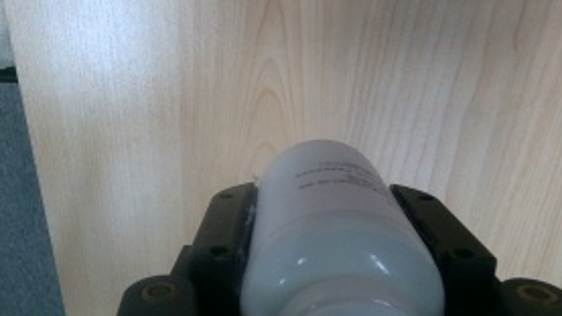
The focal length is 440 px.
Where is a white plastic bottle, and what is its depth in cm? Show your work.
Pixel: (341, 284)
Endpoints: (241, 295), (440, 290)
Size in pixels = sqrt((440 - 241)^2 + (295 - 290)^2) = 199 px
Physical size: about 3.4 cm
Depth = focal length * physical size / size in pixels = 440 * 3.4 / 199 = 7.5 cm
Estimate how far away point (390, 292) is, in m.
0.069
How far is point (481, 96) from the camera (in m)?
0.240
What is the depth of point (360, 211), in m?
0.077
